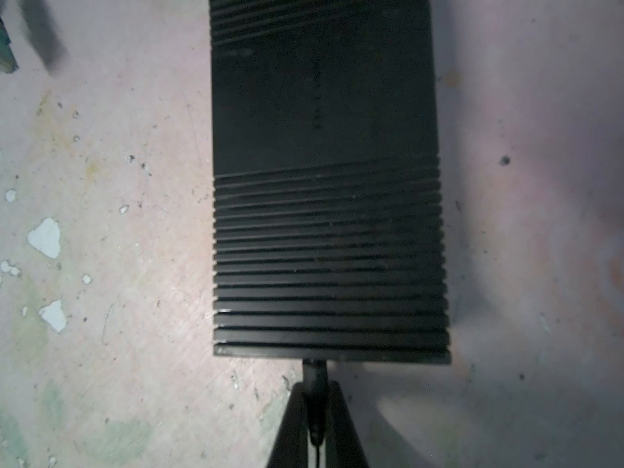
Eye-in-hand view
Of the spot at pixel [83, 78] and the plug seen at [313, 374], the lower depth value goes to the plug seen at [313, 374].
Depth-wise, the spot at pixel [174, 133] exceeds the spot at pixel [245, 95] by 1.2 inches.
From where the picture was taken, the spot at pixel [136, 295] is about 4.6 inches away.
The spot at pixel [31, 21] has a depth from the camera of 5.4 inches.
